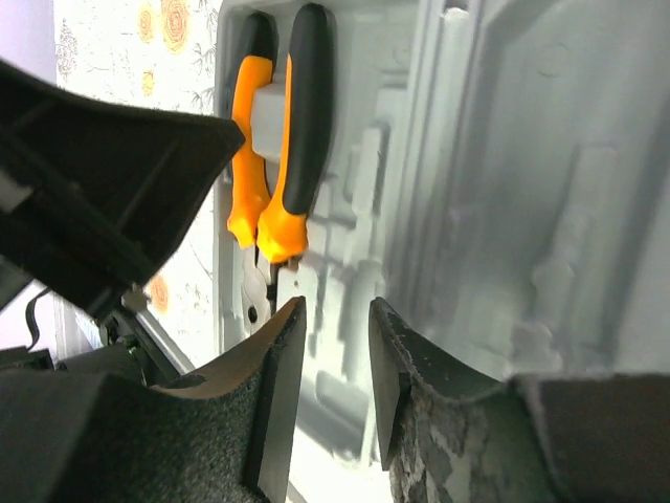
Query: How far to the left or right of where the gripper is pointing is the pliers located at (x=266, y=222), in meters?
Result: From here, 0.034 meters to the left.
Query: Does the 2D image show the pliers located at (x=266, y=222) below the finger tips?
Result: No.
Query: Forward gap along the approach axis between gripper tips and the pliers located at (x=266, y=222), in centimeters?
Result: Approximately 5.5 centimeters.
